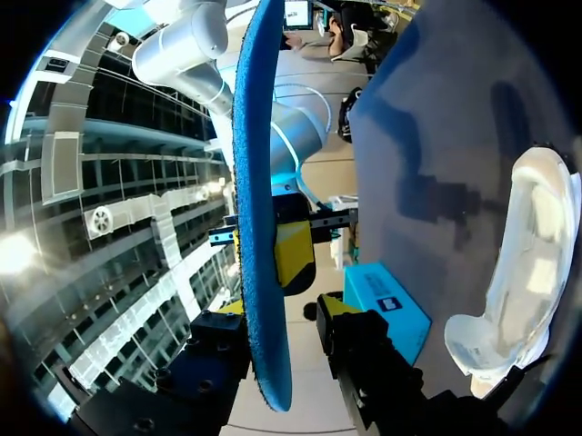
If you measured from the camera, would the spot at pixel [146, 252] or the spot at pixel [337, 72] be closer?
The spot at pixel [337, 72] is in front.
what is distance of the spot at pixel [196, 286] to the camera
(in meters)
Its depth is about 5.67 metres.
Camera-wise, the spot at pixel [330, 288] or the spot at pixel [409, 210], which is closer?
The nearer one is the spot at pixel [409, 210].
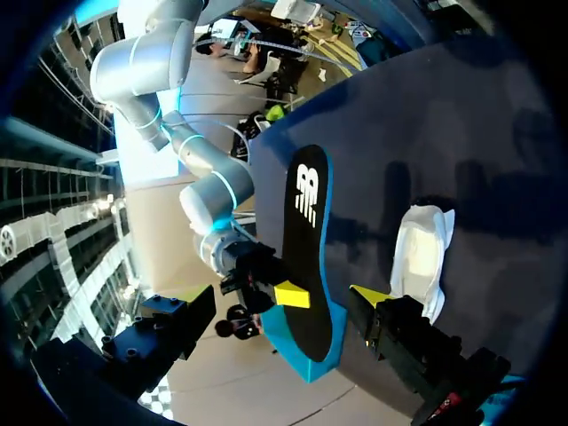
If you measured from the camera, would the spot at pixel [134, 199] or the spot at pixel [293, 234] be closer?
The spot at pixel [293, 234] is in front.
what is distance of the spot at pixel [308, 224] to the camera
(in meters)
Its depth is about 0.18 metres.
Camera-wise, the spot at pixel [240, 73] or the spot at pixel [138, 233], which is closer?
The nearer one is the spot at pixel [240, 73].
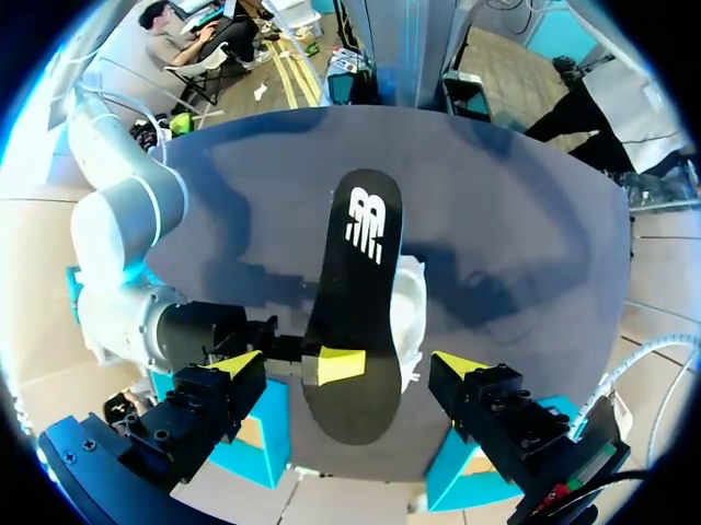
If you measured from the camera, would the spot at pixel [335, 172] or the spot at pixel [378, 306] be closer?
The spot at pixel [378, 306] is in front.
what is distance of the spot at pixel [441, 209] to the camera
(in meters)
Its depth is about 0.41 metres.
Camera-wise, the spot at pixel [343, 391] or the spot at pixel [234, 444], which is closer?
The nearer one is the spot at pixel [343, 391].
